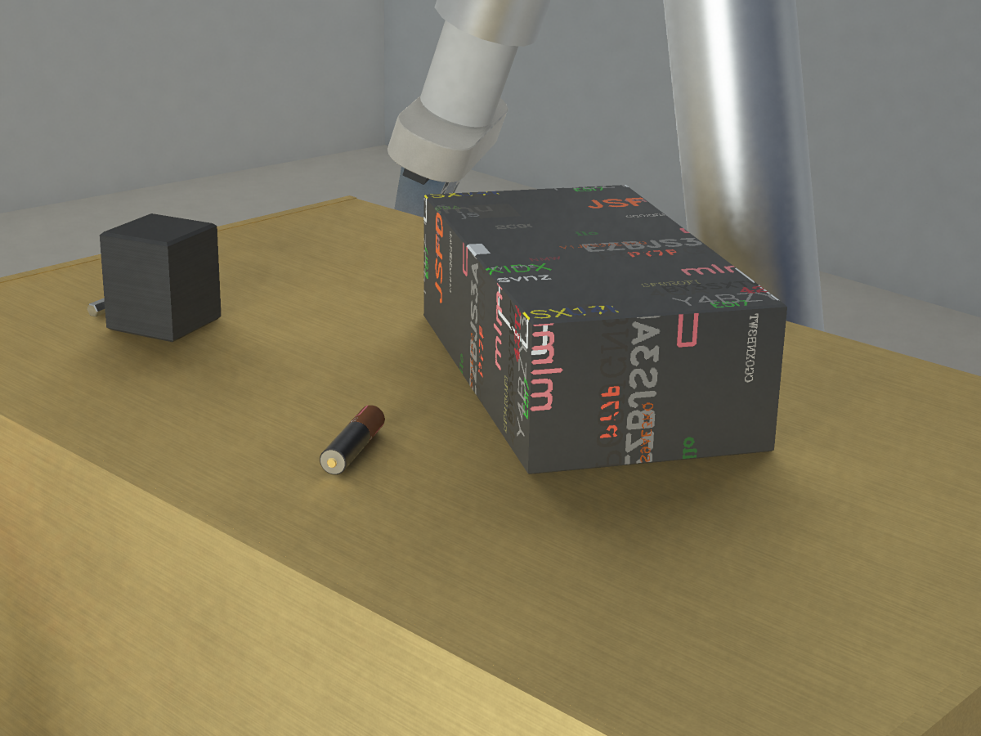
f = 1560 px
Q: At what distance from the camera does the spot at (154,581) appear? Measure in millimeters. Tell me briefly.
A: 568 millimetres or so.
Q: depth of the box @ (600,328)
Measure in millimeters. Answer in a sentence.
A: It's roughly 560 millimetres from the lens.
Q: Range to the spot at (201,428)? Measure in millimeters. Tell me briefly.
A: 610 millimetres or so.
